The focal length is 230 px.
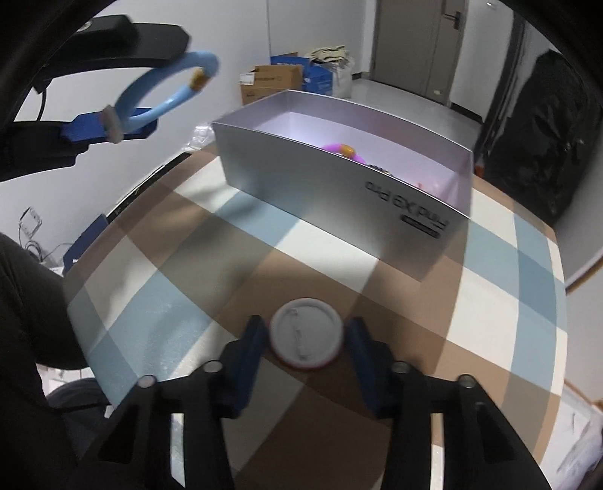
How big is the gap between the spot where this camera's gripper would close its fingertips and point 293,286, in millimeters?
26

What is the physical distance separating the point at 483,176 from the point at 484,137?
46.4cm

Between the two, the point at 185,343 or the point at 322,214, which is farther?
the point at 322,214

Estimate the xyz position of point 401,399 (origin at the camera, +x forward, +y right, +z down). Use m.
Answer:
(0.058, 0.029, 0.042)

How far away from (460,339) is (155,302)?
199 mm

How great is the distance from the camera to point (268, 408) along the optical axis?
0.327ft

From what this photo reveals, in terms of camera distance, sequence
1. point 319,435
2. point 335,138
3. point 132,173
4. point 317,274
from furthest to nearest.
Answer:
point 132,173, point 335,138, point 317,274, point 319,435

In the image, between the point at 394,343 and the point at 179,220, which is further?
the point at 179,220

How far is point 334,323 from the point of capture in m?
0.119

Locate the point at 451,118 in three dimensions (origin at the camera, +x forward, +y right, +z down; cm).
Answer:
(139.8, 121.0, -121.1)

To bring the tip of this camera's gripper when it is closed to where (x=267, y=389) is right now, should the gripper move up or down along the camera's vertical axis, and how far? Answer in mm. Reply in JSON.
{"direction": "down", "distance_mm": 29}

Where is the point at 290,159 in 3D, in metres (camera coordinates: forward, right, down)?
(0.130, -0.010, -0.061)

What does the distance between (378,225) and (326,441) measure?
0.121m

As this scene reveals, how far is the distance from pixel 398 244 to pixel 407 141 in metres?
0.100

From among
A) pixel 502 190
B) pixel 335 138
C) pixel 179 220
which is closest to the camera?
pixel 179 220

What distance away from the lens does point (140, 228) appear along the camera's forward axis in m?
0.164

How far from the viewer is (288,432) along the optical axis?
93mm

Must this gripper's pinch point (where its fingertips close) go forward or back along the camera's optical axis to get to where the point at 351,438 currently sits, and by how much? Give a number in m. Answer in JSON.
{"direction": "back", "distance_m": 0.039}

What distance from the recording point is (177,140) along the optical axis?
2.636ft

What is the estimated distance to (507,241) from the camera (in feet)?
0.531

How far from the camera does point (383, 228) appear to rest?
0.128m

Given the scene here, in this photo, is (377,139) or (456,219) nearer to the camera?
(456,219)

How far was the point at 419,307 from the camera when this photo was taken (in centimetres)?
13.1

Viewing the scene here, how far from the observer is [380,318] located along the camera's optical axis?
12.8cm

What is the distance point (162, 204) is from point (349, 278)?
0.573 ft

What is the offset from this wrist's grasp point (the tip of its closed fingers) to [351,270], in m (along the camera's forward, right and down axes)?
(0.017, 0.027, -0.031)
